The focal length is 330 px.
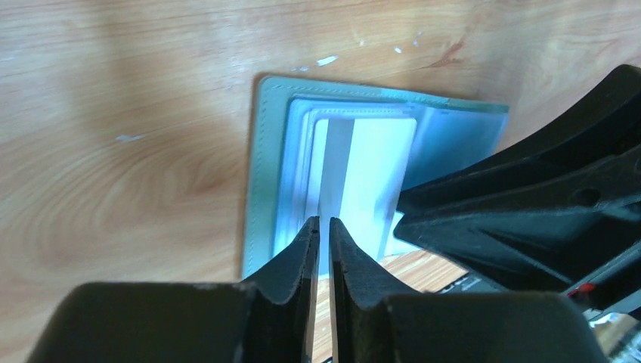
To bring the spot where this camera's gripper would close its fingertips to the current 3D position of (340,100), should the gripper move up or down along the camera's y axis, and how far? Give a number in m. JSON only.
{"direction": "up", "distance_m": 0.054}

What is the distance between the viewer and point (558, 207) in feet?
0.419

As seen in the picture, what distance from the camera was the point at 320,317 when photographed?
0.699 ft

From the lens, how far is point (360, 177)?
16.1cm

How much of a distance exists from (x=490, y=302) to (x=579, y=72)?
294mm

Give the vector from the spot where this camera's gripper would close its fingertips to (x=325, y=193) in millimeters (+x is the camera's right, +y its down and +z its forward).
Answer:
(1, -13, 9)

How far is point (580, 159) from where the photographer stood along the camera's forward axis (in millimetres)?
151

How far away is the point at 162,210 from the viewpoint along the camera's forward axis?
0.126 metres

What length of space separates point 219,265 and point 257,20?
4.16 inches

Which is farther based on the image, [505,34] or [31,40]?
[505,34]

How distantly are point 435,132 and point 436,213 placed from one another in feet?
0.169

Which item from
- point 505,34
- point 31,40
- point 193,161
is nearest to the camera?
point 31,40

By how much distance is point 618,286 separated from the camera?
14.5 cm

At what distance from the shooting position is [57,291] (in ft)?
0.390

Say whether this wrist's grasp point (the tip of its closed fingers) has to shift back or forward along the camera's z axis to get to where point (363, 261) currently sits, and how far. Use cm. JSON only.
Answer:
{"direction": "back", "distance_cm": 5.5}

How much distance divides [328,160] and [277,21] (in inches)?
2.42

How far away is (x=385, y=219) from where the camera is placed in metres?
0.184

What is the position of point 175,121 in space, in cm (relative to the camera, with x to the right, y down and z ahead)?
(-5.3, -2.2, 11.4)

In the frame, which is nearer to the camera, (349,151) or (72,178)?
(72,178)

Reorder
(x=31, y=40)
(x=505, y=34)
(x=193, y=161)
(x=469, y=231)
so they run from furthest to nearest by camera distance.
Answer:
(x=505, y=34) > (x=469, y=231) > (x=193, y=161) > (x=31, y=40)

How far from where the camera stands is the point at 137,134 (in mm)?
110

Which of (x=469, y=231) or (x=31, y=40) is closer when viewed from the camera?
(x=31, y=40)

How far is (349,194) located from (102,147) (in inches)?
4.09

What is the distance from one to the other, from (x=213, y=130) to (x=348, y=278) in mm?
77

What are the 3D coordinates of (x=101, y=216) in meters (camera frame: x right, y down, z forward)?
(-0.080, 0.011, 0.115)

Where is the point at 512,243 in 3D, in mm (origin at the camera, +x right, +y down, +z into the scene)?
(86, 27, 151)

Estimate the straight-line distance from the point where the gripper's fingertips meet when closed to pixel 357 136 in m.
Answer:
0.043
